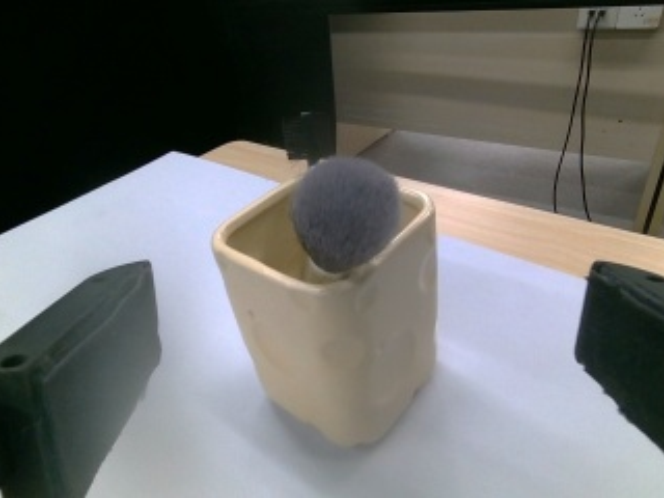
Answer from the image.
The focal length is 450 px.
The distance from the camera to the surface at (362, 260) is 0.138 meters.
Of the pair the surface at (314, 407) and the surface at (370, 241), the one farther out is the surface at (314, 407).
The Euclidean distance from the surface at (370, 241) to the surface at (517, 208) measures 0.326 meters.
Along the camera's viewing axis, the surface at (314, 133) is 0.233 meters out.
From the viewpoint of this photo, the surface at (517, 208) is 0.415 meters away.
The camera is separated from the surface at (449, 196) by 0.449 meters.
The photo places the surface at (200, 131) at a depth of 1.173 meters.
